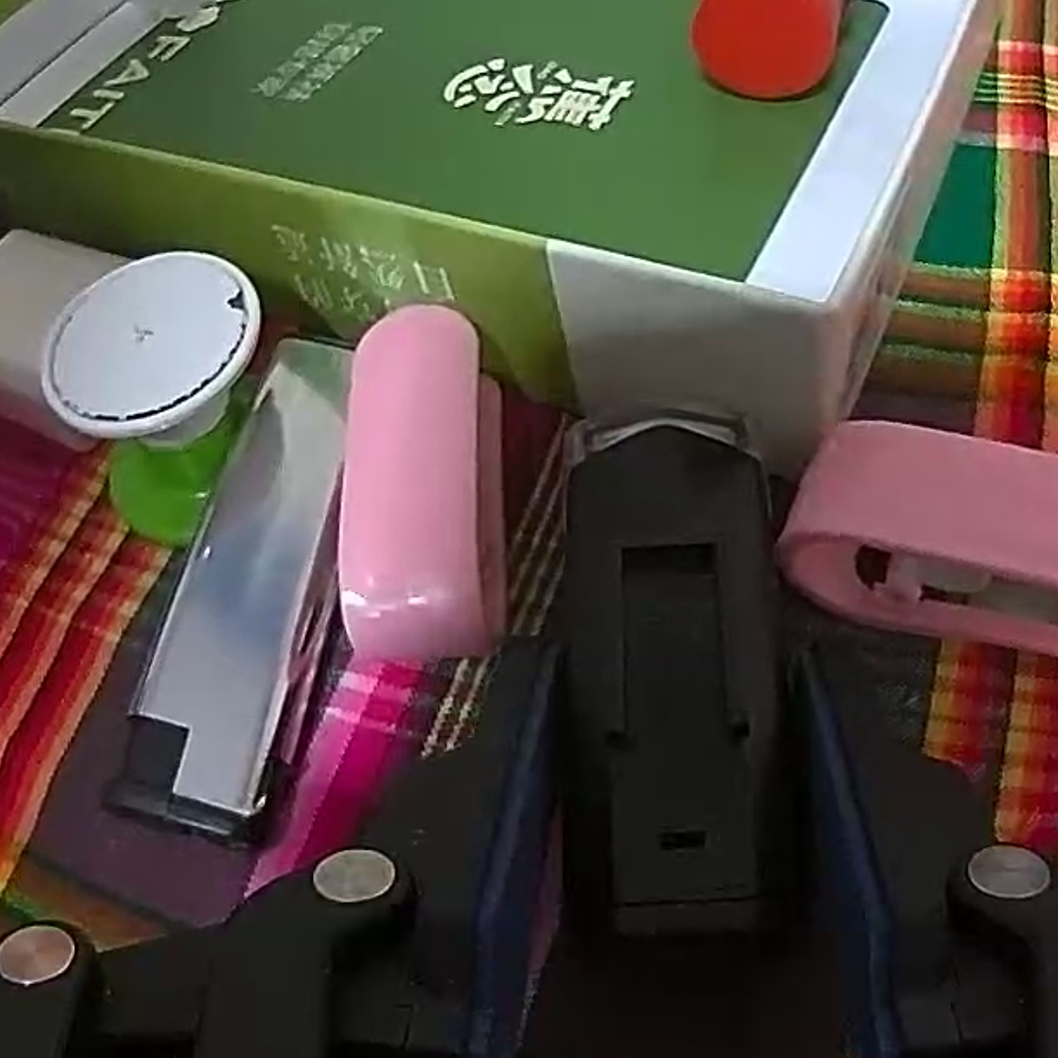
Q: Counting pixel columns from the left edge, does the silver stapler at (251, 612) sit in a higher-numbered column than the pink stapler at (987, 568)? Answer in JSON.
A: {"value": "no"}
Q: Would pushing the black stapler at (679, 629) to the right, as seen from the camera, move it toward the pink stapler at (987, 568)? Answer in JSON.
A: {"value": "yes"}
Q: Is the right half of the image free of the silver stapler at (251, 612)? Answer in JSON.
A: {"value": "yes"}
